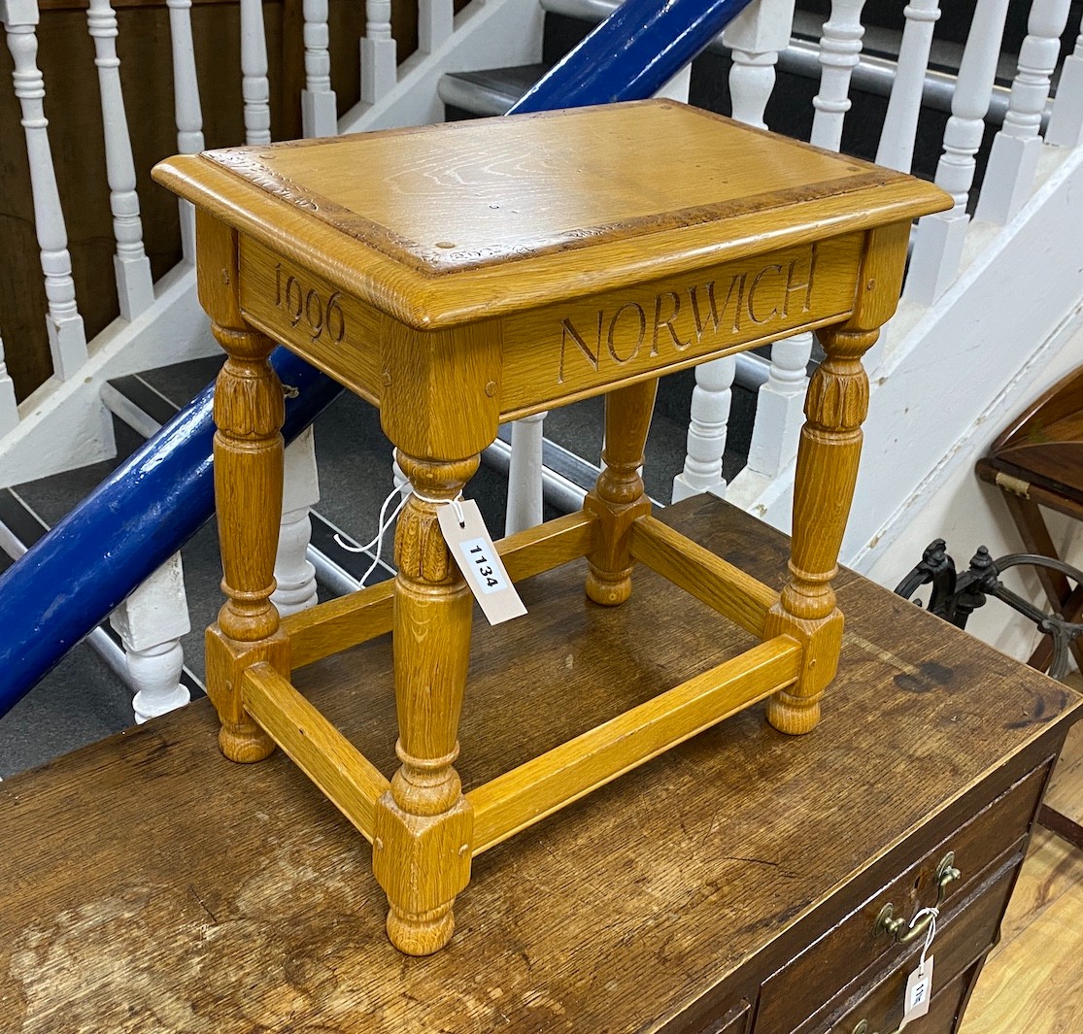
Width across the wooden furniture leg seen at 241,495, please. No need to be exact. 0.05 m
Please estimate the real-world length of the auction tag seen at 479,560, taking its longest visible dimension. No need to be exact. 0.08 m
Work out how far the auction tag seen at 479,560 is from the camera's viewpoint. No need to be exact. 1.09 m
